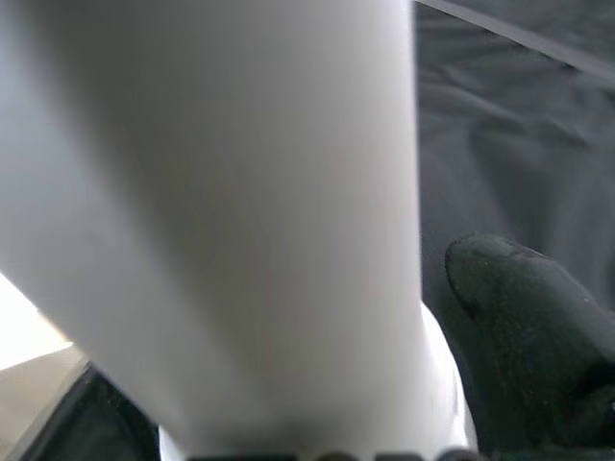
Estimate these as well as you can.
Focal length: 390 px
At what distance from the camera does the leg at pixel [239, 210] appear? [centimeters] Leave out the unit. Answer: 6.2
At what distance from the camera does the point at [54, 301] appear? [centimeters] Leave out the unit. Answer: 7.5
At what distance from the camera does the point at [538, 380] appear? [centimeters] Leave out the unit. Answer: 6.7
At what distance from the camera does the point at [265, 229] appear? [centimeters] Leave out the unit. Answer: 6.1
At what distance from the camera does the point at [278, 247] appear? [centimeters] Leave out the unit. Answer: 6.1
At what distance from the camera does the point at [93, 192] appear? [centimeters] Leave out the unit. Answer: 6.5
